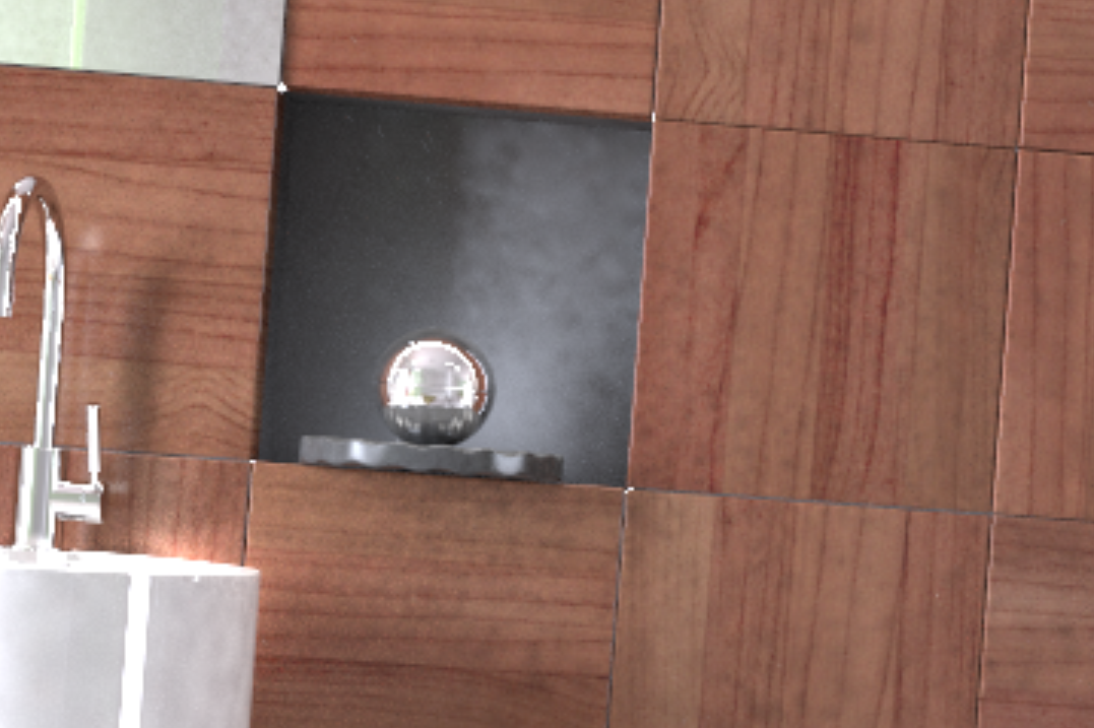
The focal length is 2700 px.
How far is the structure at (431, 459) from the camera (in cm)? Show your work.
Edges: (299, 449), (563, 469)
Actual size ≈ 22.5 cm
Apparent size = √((563 - 299)² + (469 - 449)²) = 265 px
Depth = focal length × actual size / apparent size = 2700 × 22.5 / 265 = 229.2 cm
